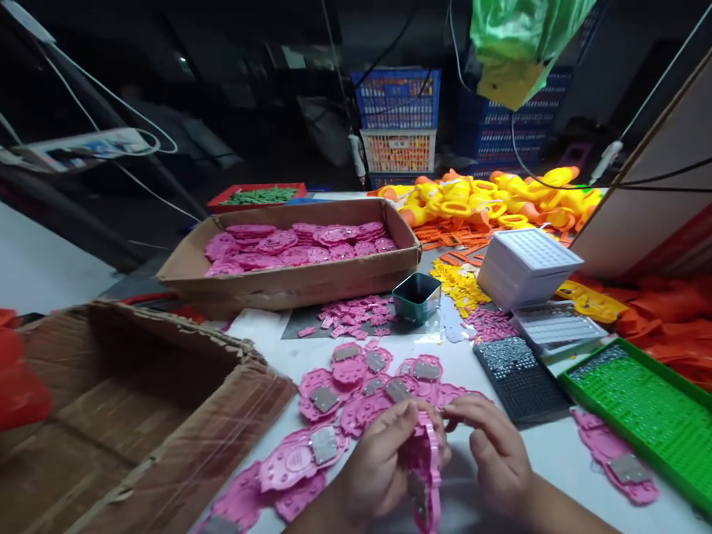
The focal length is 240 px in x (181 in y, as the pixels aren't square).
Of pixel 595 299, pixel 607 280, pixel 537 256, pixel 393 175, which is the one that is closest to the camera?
pixel 537 256

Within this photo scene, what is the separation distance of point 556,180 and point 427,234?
17.49 inches

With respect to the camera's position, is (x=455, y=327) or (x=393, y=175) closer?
(x=455, y=327)

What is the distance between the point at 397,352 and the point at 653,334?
0.46 m

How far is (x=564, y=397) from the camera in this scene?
0.28m

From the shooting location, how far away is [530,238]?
363mm

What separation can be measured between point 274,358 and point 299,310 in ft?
0.41

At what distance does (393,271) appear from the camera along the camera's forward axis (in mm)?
462

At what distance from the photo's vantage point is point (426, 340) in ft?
1.34

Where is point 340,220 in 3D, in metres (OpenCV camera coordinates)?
(-0.037, -0.171, 0.689)

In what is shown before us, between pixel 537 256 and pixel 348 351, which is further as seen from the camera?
pixel 348 351

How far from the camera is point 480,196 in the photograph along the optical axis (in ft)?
2.19

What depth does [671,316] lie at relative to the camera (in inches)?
12.13

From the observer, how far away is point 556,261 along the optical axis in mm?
311

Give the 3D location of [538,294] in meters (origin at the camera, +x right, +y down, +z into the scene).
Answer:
(0.318, 0.065, 0.350)

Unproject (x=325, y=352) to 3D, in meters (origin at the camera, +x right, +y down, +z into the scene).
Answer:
(-0.049, 0.198, 0.446)

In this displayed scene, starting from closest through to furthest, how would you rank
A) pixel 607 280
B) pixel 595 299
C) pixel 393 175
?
pixel 595 299 → pixel 607 280 → pixel 393 175

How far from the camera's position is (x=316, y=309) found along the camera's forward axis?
53.7cm

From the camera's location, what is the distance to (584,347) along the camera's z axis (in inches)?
12.98

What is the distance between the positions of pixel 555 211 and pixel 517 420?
688 mm

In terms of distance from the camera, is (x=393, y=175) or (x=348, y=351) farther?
(x=393, y=175)

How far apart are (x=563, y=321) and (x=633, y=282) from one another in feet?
0.92

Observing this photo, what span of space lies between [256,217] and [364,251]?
29.6 cm
